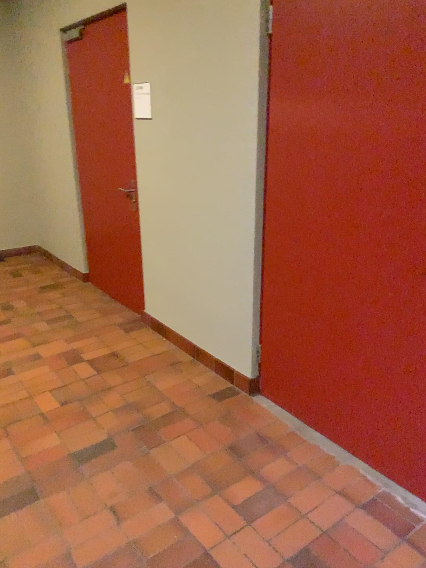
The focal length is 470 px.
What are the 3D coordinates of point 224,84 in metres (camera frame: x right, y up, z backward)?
(0.06, 0.99, -2.41)

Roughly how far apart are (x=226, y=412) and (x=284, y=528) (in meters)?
0.78

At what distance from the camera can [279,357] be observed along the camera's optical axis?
2.51 m

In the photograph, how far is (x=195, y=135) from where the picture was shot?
270 cm

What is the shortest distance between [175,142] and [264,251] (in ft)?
3.14

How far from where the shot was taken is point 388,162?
1755mm

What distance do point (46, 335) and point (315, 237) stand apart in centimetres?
220

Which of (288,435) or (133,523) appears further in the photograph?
(288,435)

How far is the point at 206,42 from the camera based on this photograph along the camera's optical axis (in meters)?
2.46

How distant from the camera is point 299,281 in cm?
227

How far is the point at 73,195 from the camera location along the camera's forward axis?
4.61 m

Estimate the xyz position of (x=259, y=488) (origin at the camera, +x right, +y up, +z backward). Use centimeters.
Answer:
(20, -90, -201)

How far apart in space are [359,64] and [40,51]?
3.66 metres

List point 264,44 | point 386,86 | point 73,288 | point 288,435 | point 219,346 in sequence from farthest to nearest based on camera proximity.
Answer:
point 73,288 → point 219,346 → point 288,435 → point 264,44 → point 386,86

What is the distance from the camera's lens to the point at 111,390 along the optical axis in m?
2.73

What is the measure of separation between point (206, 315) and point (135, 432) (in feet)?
2.89

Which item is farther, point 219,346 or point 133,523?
point 219,346

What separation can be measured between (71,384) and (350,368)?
5.34ft

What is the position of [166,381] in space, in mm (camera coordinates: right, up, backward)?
(-274, -624, -2830)

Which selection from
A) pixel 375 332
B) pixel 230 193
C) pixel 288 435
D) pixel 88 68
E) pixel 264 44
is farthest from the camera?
pixel 88 68

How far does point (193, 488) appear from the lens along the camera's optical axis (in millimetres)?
2006

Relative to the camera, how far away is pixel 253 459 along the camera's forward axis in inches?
85.8

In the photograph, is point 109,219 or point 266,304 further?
point 109,219
